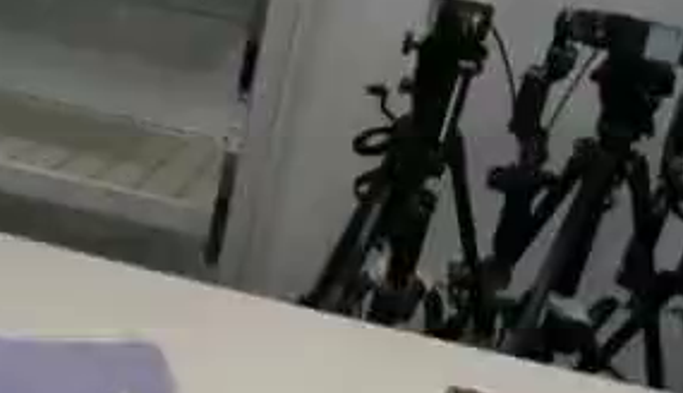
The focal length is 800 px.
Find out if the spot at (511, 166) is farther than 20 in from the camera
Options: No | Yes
Yes
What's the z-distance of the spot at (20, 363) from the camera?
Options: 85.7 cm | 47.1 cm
47.1 cm
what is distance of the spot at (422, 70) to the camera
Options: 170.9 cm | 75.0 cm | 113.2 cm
113.2 cm
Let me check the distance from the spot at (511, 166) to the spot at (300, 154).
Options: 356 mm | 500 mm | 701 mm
500 mm
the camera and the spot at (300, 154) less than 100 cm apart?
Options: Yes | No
No
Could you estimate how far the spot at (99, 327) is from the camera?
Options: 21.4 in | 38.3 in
21.4 in
